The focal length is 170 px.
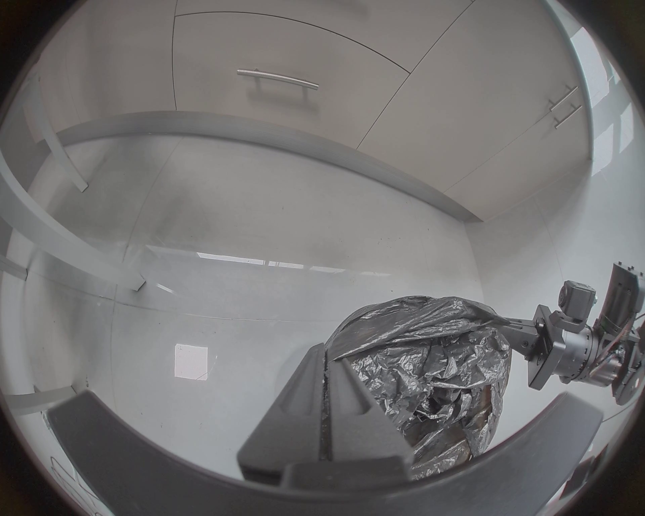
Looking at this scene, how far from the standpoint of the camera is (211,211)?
32.6 centimetres

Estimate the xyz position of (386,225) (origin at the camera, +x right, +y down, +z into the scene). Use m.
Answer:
(0.196, -0.100, 0.508)

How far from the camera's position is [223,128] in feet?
1.189

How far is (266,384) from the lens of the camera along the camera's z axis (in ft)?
0.850

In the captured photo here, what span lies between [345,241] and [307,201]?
14.0 centimetres

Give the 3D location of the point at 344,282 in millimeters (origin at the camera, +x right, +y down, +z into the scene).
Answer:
(51, 55, 388)

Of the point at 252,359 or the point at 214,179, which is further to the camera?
the point at 214,179

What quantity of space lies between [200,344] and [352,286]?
0.328 meters

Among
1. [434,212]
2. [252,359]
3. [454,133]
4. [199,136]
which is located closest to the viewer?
[252,359]

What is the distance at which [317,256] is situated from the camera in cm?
38.5

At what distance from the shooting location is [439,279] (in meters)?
0.533

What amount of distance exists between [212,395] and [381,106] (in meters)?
0.646

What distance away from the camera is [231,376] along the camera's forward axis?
0.242m

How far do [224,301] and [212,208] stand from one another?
0.653 ft

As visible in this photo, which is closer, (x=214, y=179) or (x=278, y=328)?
(x=278, y=328)

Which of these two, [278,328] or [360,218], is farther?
[360,218]

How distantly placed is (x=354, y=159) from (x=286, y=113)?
251mm

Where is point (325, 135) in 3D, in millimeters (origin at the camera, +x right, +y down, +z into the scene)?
(6, -295, 366)

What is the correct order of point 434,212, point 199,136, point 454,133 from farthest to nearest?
point 434,212
point 199,136
point 454,133

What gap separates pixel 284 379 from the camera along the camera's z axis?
0.900 feet

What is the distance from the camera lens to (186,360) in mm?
222

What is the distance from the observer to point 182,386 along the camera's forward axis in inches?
7.89

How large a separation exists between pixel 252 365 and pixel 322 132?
1.676ft
